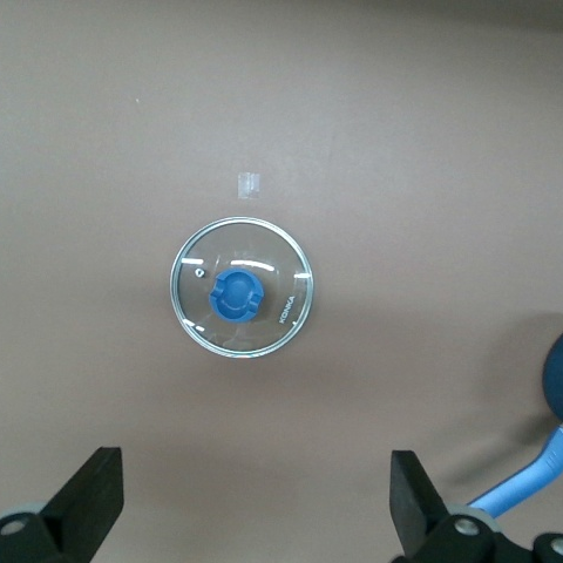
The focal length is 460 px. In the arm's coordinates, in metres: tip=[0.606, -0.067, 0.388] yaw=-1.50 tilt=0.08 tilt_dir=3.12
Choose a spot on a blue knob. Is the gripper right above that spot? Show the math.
Blue knob: at (235, 298)
Going straight down, the gripper lands at: (281, 282)
Gap right in the picture ≈ -0.051 m
Gap up in the picture ≈ -0.009 m
Picture right, in the arm's axes = (cos(yaw), sin(yaw)) = (cos(-1.50), sin(-1.50)) = (0.071, -0.997)
Picture up, in the arm's axes = (-sin(yaw), cos(yaw)) = (0.997, 0.071)
Move = gap right × picture right + gap up × picture up = -0.051 × (0.071, -0.997) + (-0.009) × (0.997, 0.071) = (-0.013, 0.050) m
Target = tip + move = (0.606, -0.067) + (-0.013, 0.050) = (0.593, -0.017) m
Length of the move = √((-0.013)² + 0.050²) = 0.052 m
Lined up (within 0.02 m)? 0.052 ≥ 0.02, so no
